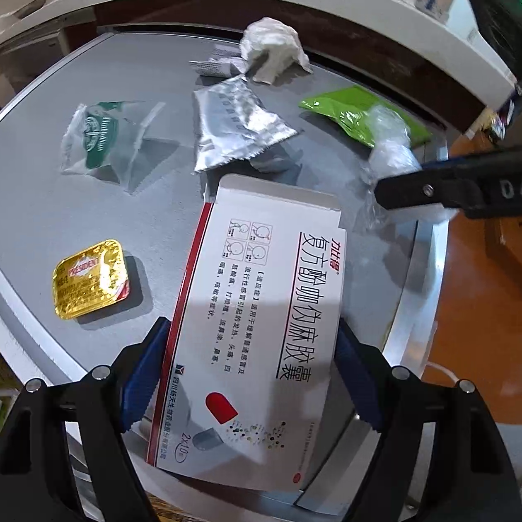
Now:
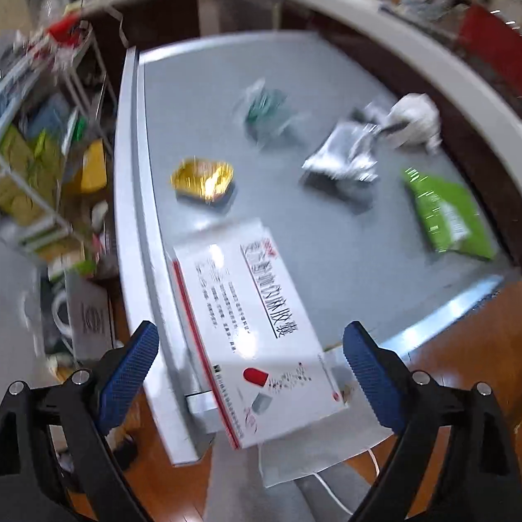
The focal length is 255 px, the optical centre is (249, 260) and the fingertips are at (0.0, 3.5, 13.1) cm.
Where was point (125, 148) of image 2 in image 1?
out of view
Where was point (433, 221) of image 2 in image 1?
[367, 136]
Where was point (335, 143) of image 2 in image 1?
[214, 118]
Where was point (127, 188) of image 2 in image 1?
[7, 340]
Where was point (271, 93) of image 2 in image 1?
[100, 112]
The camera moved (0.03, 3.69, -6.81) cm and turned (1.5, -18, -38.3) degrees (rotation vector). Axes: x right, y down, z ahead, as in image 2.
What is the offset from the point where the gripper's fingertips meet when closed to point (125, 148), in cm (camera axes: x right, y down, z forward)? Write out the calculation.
Match in image 1: out of view, so can't triangulate
Depth by eye ≈ 20.6 cm
Right of the camera ≈ -11.9 cm
Down from the camera ≈ -10.7 cm
From the fingertips = (right, down, depth) − fingertips = (-11.9, -10.7, 20.6) − (0.0, 3.5, 13.1) = (-11.9, -14.2, 7.5) cm
Between the fingers? no
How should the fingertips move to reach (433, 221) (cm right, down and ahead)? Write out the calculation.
Match in image 1: (367, 136)
Lens distortion: noticeable, but triangulation still works here
Without the rotation = (367, 136) rotated by (-1.5, 18, 38.3) degrees = (550, 267)
Parallax in x = 550 − 433 = 117 px
Pixels from centre = 550 − 249 = 301 px
Depth = (focal length × move right − pixels from centre × move ahead) / parallax = (255 × 0.03 − 301 × (-6.81)) / 117 = (7.65 − (-2049.81)) / 117 = 2057.46 / 117 = 17.6 cm
Right of the camera ≈ 15.8 cm
Down from the camera ≈ -3.3 cm
From the fingertips = (right, down, depth) − fingertips = (15.8, -3.3, 17.6) − (0.0, 3.5, 13.1) = (15.8, -6.8, 4.5) cm
Between the fingers? no
